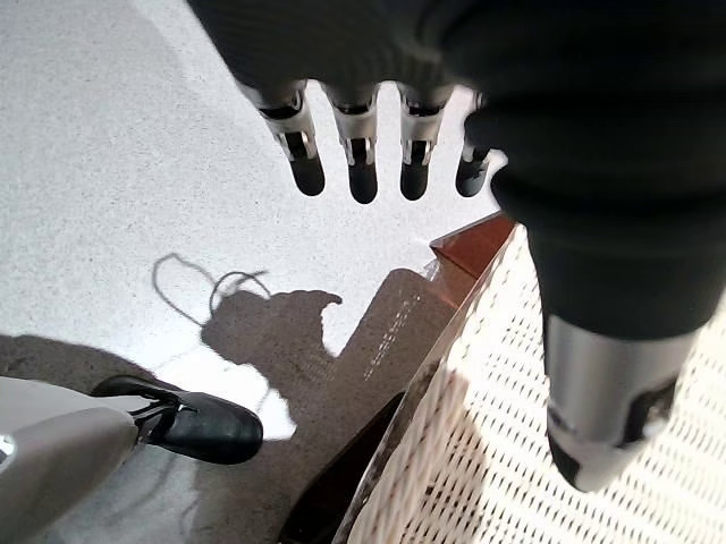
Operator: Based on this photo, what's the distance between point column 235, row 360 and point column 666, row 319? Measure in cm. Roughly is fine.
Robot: Approximately 48 centimetres.
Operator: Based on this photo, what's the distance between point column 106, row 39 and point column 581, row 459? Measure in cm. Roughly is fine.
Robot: Approximately 68 centimetres.
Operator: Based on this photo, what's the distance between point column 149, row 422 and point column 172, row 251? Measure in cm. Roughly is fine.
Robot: Approximately 21 centimetres.
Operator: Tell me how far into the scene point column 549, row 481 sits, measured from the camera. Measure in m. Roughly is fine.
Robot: Approximately 0.20 metres.
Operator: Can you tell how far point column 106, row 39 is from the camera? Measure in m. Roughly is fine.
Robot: Approximately 0.48 metres.
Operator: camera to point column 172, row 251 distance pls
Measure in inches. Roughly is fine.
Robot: Approximately 18 inches.
